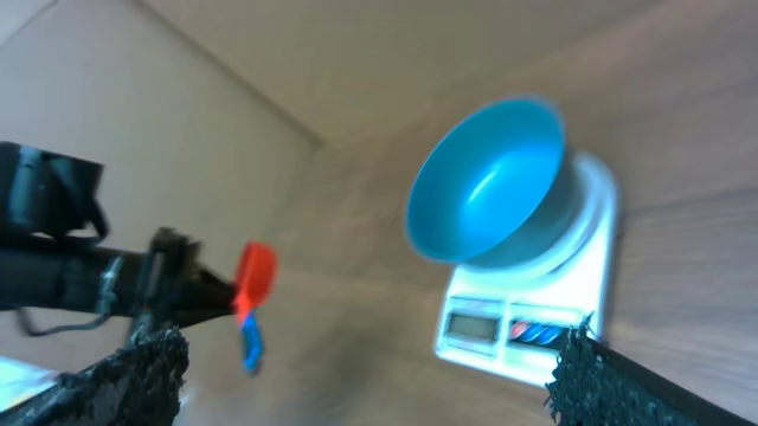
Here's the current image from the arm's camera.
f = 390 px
In the approach direction, what's the distance between the fingertips and the white scale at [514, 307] in cm?

The white scale: 20.3 cm.

Is the white scale sitting left or right of the fingertips?

The answer is right.

What is the current distance between the fingertips and the blue bowl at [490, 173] in cm?

34.7 cm.

